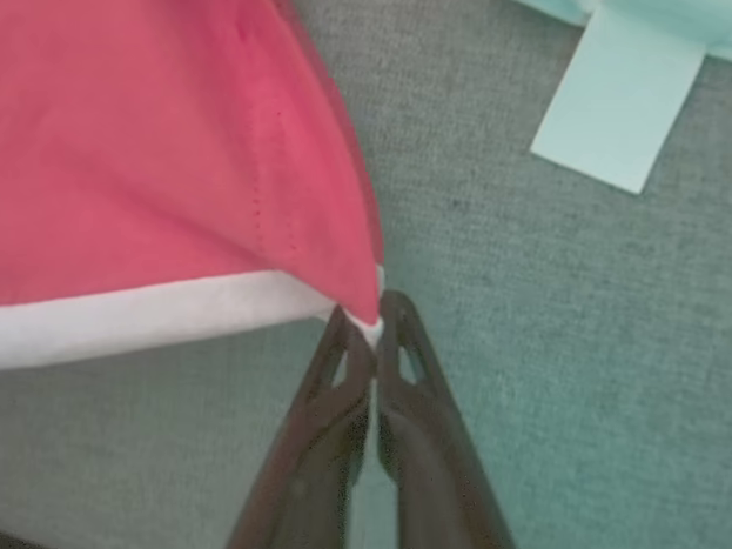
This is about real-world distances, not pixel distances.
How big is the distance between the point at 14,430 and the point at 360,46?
0.472 ft

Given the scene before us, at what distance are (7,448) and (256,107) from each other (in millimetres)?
122

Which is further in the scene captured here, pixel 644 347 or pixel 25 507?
pixel 25 507

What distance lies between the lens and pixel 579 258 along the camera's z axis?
5.26 inches

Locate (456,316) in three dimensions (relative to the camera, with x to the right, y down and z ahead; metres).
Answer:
(0.022, 0.010, 0.139)

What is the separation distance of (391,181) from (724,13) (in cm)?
7.7

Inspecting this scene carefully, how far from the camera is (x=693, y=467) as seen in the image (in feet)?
0.422

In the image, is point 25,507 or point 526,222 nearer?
point 526,222

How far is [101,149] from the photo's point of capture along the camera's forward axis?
0.151 m

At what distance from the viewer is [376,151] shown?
141mm

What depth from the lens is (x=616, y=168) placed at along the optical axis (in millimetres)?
130

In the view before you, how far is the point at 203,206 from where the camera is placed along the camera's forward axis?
5.48 inches

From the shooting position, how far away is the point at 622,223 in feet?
0.432

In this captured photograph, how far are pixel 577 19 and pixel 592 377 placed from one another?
0.082 metres

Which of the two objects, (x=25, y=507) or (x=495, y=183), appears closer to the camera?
(x=495, y=183)

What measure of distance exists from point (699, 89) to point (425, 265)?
0.073m

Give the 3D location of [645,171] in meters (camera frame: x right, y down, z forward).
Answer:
(0.063, -0.023, 0.129)

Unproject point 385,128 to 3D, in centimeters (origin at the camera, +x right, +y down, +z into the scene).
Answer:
(0.5, -3.5, 14.0)

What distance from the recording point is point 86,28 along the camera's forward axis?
0.491 ft

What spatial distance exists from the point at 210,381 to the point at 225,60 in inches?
3.23

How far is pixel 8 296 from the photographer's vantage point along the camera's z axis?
157 millimetres
